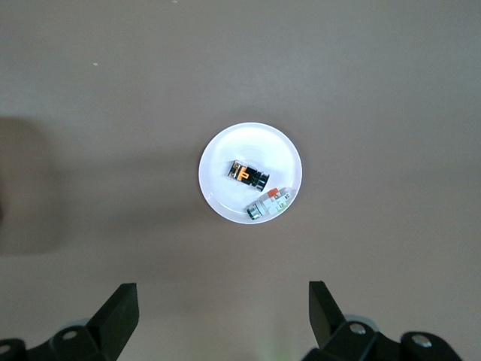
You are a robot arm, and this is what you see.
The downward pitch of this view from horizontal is 77 deg.
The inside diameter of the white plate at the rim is 17.5 cm.
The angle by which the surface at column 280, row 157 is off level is 5 deg.
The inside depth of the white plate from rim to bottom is 1.5 cm.
